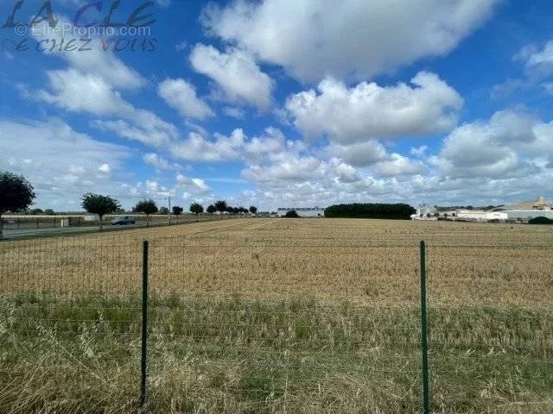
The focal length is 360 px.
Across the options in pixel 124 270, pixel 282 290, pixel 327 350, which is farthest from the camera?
pixel 124 270

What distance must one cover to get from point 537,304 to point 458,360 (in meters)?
5.79

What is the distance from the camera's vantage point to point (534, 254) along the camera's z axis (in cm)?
2464

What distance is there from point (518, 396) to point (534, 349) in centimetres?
252

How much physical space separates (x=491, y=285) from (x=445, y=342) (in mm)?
7809

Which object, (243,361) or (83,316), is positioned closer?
(243,361)

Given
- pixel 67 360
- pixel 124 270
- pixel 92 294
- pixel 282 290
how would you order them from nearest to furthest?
1. pixel 67 360
2. pixel 92 294
3. pixel 282 290
4. pixel 124 270

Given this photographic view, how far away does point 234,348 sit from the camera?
6.24 meters

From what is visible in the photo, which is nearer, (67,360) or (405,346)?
(67,360)

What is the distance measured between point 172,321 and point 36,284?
26.3 ft

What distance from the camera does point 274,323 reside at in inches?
293

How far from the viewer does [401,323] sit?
7496 mm

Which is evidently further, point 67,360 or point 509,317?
point 509,317

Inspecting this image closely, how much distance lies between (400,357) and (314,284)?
23.5 ft

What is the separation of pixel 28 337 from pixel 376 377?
5711 mm

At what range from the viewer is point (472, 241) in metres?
34.2

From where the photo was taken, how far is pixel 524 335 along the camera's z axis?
23.3 ft

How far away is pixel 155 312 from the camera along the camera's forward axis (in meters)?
8.20

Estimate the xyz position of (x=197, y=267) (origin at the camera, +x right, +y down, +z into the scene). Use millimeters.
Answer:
(-3674, 2831, 16516)

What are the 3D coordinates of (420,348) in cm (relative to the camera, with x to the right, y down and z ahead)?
(253, 249, 625)

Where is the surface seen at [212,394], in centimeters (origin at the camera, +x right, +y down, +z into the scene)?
(-79, 234, 442)

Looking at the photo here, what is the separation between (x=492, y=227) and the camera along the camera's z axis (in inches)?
3034

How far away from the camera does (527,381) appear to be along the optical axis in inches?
190
